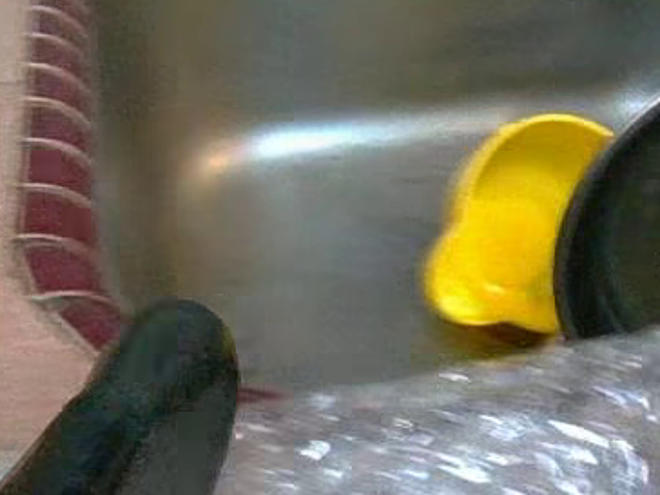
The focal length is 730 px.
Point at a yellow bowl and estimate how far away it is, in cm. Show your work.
Pixel: (488, 274)
Edges: (485, 324), (542, 114)
Apparent size = √((542 − 485)² + (324 − 114)²) = 218 px
Physical size ≈ 10.5 cm
Depth = focal length × physical size ÷ apparent size = 730 × 10.5 ÷ 218 = 35.2 cm
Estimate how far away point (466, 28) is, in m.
0.42
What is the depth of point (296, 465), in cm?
10.6
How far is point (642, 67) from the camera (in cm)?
47.5
